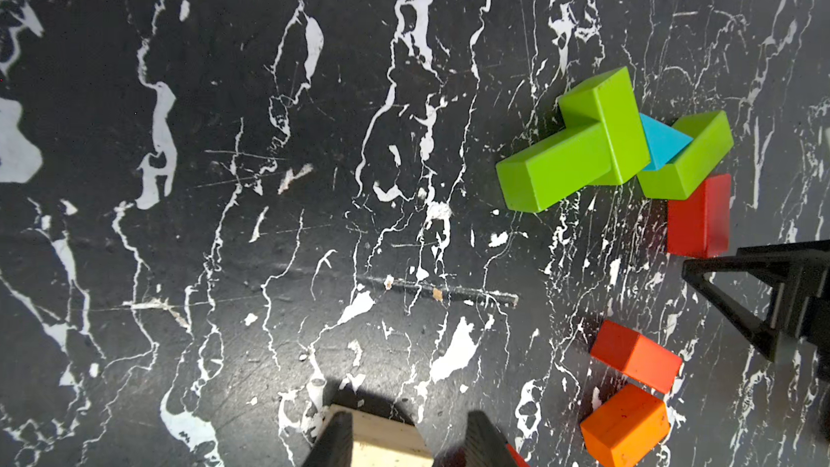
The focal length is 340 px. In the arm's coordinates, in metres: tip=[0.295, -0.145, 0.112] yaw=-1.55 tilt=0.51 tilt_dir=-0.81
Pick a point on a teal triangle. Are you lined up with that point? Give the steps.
Teal triangle: at (666, 140)
Going straight down, the gripper lands at: (343, 315)
Error right in the picture ≈ 0.207 m
Error up in the picture ≈ 0.095 m
Picture right, in the arm's axes = (cos(yaw), sin(yaw)) = (cos(-1.55), sin(-1.55)) = (0.021, -1.000)
Picture up, in the arm's axes = (-sin(yaw), cos(yaw)) = (1.000, 0.021)
Move = error right · picture right + error up · picture up = 0.207 · (0.021, -1.000) + 0.095 · (1.000, 0.021) = (0.099, -0.205) m
New position = tip + move = (0.295, -0.145) + (0.099, -0.205) = (0.394, -0.350) m
Distance to move = √(0.099² + (-0.205)²) = 0.228 m
Lined up (within 0.02 m)? 0.228 ≥ 0.02, so no
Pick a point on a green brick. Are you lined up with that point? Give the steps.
Green brick: at (669, 183)
Going straight down, the gripper lands at: (343, 315)
Error right in the picture ≈ 0.226 m
Error up in the picture ≈ 0.068 m
Picture right, in the arm's axes = (cos(yaw), sin(yaw)) = (cos(-1.55), sin(-1.55)) = (0.021, -1.000)
Picture up, in the arm's axes = (-sin(yaw), cos(yaw)) = (1.000, 0.021)
Move = error right · picture right + error up · picture up = 0.226 · (0.021, -1.000) + 0.068 · (1.000, 0.021) = (0.073, -0.225) m
New position = tip + move = (0.295, -0.145) + (0.073, -0.225) = (0.368, -0.370) m
Distance to move = √(0.073² + (-0.225)²) = 0.237 m
Lined up (within 0.02 m)? 0.237 ≥ 0.02, so no
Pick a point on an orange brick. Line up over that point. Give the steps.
Orange brick: at (626, 427)
Going straight down, the gripper lands at: (343, 315)
Error right in the picture ≈ 0.204 m
Error up in the picture ≈ -0.101 m
Picture right, in the arm's axes = (cos(yaw), sin(yaw)) = (cos(-1.55), sin(-1.55)) = (0.021, -1.000)
Picture up, in the arm's axes = (-sin(yaw), cos(yaw)) = (1.000, 0.021)
Move = error right · picture right + error up · picture up = 0.204 · (0.021, -1.000) + (-0.101) · (1.000, 0.021) = (-0.097, -0.206) m
New position = tip + move = (0.295, -0.145) + (-0.097, -0.206) = (0.198, -0.351) m
Distance to move = √((-0.097)² + (-0.206)²) = 0.228 m
Lined up before moving (within 0.02 m)? 0.228 ≥ 0.02, so no
